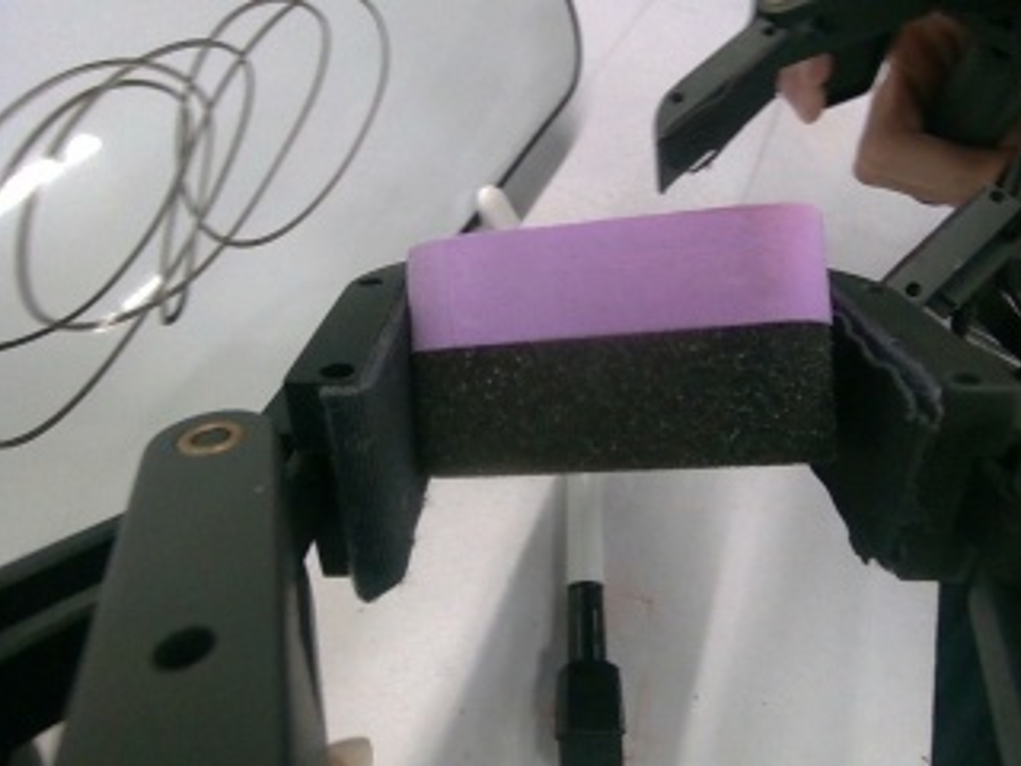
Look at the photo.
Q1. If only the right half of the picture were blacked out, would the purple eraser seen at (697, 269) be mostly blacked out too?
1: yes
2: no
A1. 1: yes

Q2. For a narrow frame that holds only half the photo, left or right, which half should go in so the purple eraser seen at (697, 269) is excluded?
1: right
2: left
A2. 2: left

